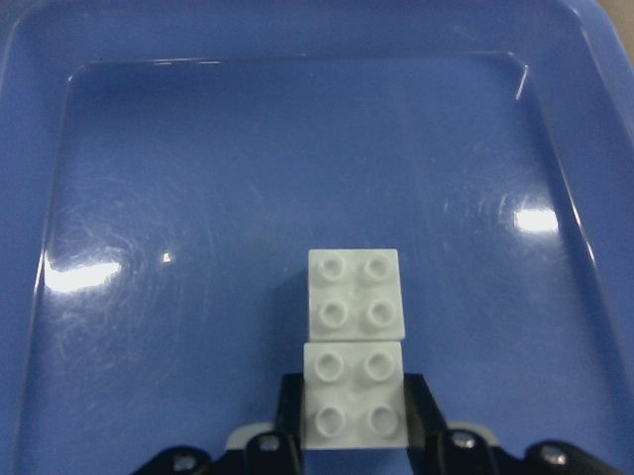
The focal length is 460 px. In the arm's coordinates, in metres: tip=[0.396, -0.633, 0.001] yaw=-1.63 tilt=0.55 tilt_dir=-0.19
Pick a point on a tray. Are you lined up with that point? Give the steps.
Tray: at (198, 177)
Where the gripper would land: (352, 403)
Offset right in the picture ≈ -0.060 m
Offset up in the picture ≈ 0.091 m
Picture right, in the arm's axes = (cos(yaw), sin(yaw)) = (cos(-1.63), sin(-1.63)) = (-0.059, -0.998)
Picture up, in the arm's axes = (-sin(yaw), cos(yaw)) = (0.998, -0.059)
Move = offset right × picture right + offset up × picture up = -0.060 × (-0.059, -0.998) + 0.091 × (0.998, -0.059) = (0.094, 0.055) m
Goal = tip + move = (0.396, -0.633) + (0.094, 0.055) = (0.490, -0.578) m
Length of the move = √(0.094² + 0.055²) = 0.109 m
Lined up (within 0.02 m)? 0.109 ≥ 0.02, so no
